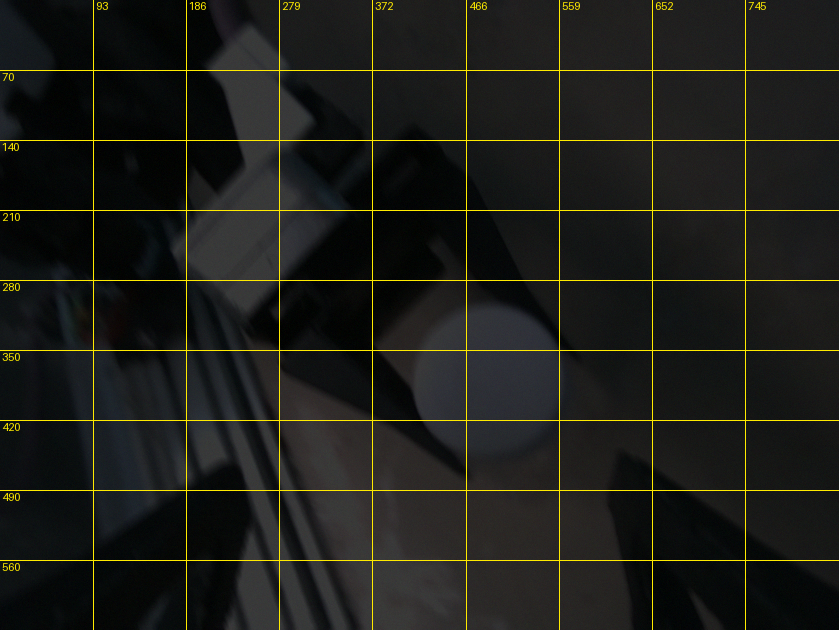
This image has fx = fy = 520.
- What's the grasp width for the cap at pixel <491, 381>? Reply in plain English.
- Edge to edge, the cap at pixel <491, 381> spans 0.038 m.
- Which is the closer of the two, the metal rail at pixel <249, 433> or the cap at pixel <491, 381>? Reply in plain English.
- For the metal rail at pixel <249, 433> versus the cap at pixel <491, 381>, closer to the camera is the cap.
